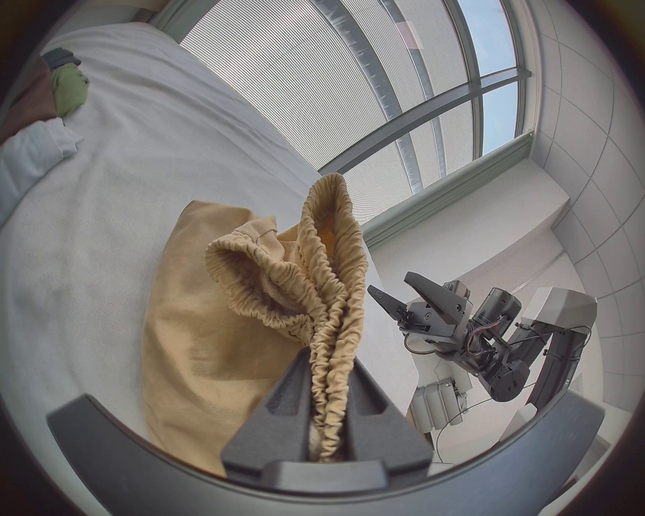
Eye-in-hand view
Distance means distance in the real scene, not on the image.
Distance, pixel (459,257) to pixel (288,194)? 1.88 meters
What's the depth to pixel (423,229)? 1.82 meters
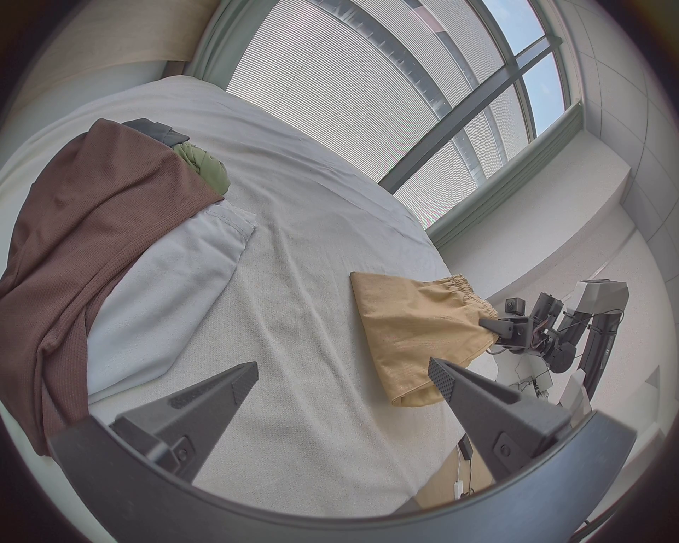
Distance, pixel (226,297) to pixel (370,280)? 0.26 meters
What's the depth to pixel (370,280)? 0.36 meters
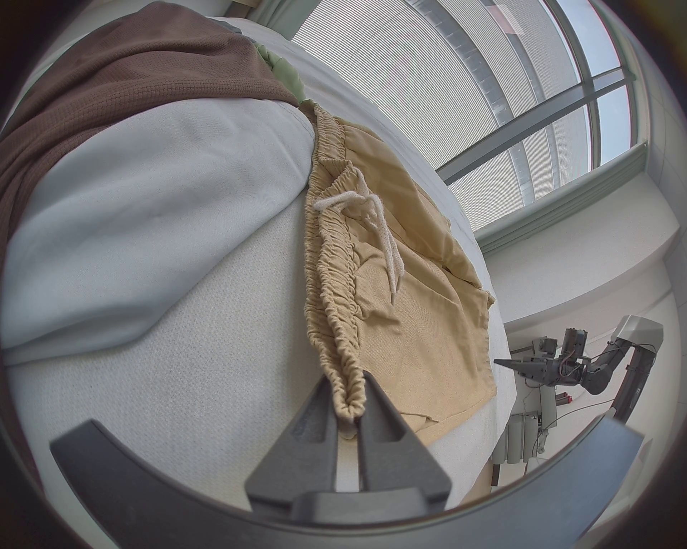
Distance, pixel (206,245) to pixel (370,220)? 0.12 meters
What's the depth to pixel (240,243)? 0.10 meters
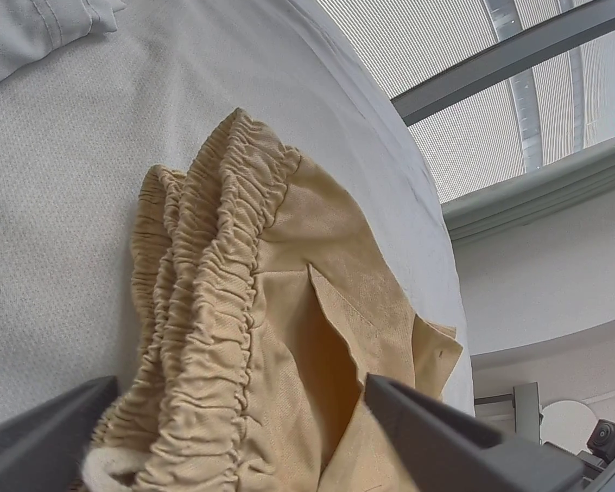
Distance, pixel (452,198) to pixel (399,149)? 1.22 meters
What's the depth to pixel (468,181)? 1.63 meters
